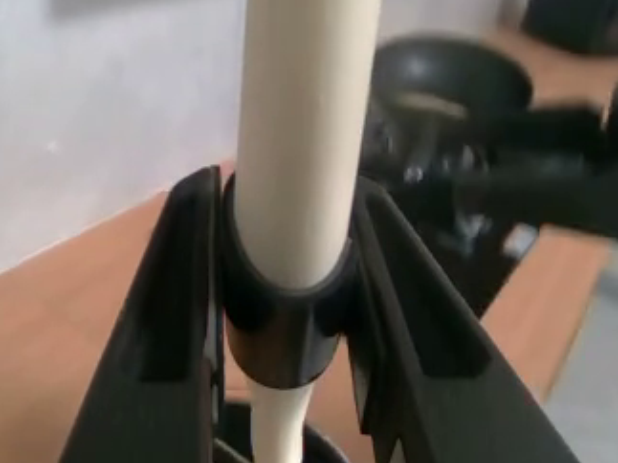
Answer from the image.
The spot at (x=106, y=280) has a depth from the camera of 76.8 cm.
The distance from the camera to the spot at (x=555, y=25) is 192.7 cm.
The spot at (x=60, y=2) is at a depth of 68.7 cm.
Taking depth into account, the spot at (x=60, y=2) and the spot at (x=106, y=280) are 33.8 cm apart.
From the look of it, the spot at (x=175, y=66) is 90.4 cm from the camera.
In this photo, of the spot at (x=155, y=87) and the spot at (x=4, y=322), the one closer to the camera is the spot at (x=4, y=322).
distance from the spot at (x=175, y=66) to the spot at (x=4, y=322) is roughly 44.6 cm
